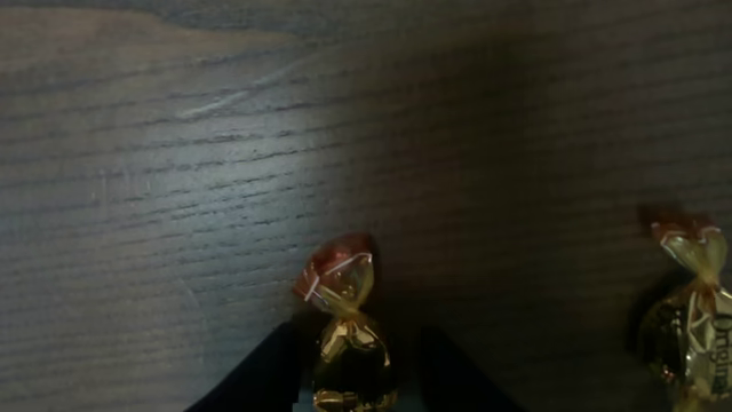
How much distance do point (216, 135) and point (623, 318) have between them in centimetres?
11.2

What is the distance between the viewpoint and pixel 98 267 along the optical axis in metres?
0.10

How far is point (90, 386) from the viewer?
0.325 ft

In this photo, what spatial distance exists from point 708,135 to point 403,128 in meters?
0.07

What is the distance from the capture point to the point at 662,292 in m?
0.10

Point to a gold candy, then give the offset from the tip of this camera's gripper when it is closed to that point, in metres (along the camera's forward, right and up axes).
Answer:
(341, 309), offset (-0.015, -0.005, 0.008)

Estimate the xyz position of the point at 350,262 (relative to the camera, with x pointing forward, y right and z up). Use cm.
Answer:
(8.5, -0.3, -1.2)

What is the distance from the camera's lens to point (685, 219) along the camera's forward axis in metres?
0.09

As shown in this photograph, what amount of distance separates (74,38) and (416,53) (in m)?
0.08

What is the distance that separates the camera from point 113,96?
89 millimetres

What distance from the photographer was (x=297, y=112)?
89 mm

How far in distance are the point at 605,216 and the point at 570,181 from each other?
13 mm

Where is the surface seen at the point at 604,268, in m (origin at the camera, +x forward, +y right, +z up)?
(0.094, 0.061, -0.015)

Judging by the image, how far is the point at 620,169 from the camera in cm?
9.1

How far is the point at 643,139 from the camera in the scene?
0.09m
